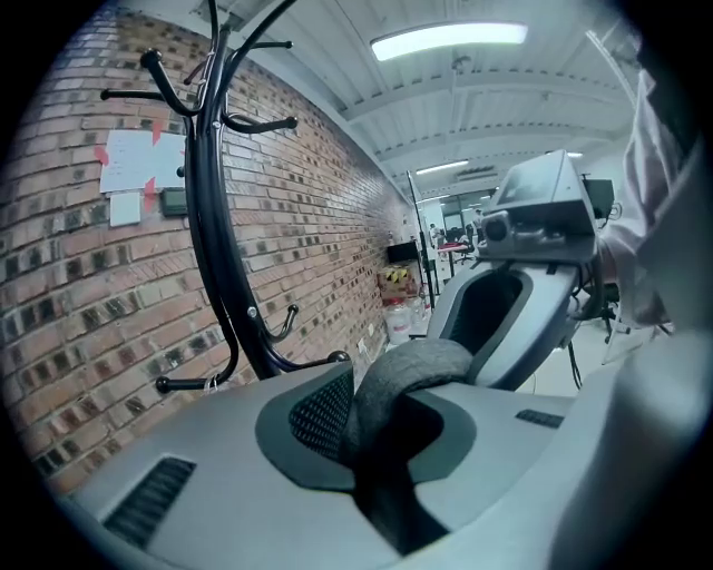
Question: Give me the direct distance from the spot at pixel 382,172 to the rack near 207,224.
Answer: Approximately 3.5m

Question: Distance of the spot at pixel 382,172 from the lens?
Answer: Approximately 2.9m

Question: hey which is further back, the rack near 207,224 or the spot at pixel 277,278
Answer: The spot at pixel 277,278

